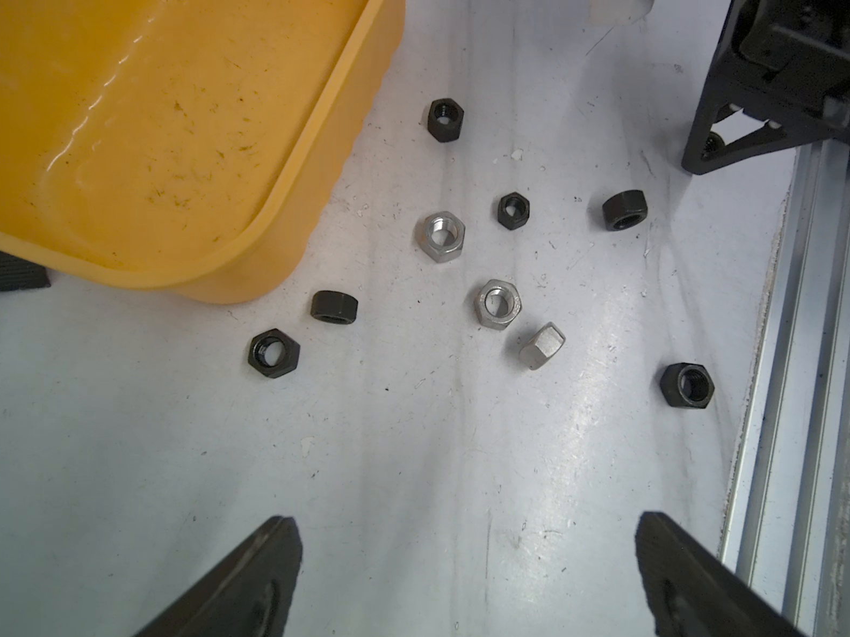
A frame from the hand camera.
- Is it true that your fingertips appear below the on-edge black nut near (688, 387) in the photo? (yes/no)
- Yes
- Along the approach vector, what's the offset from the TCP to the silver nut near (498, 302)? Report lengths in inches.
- About 5.0in
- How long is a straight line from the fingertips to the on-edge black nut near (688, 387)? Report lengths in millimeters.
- About 180mm
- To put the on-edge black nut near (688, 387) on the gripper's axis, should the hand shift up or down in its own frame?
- Down
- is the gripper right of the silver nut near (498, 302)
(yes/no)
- No
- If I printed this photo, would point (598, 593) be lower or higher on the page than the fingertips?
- Lower
